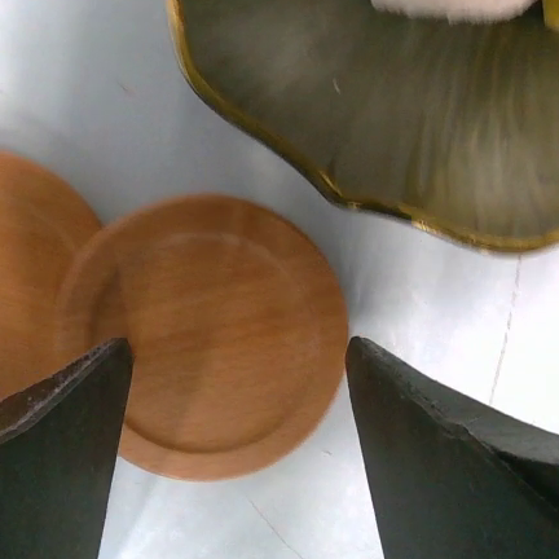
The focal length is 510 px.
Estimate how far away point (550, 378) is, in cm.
15.9
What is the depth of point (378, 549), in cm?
17.1
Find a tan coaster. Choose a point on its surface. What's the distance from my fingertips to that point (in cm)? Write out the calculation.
Where the fingertips would meet: pixel (237, 351), depth ≈ 14.9 cm
Tan coaster: pixel (225, 300), depth ≈ 15.9 cm
Ahead = object depth - fingertip depth = 15.9 - 14.9 = 1.0 cm
Right of the fingertips ≈ -0.4 cm
Down from the fingertips ≈ -1.5 cm
Total distance = √(ahead² + right² + down²) = √(1.0² + (-0.4)² + (-1.5)²) = 1.8 cm
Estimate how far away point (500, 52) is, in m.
0.137
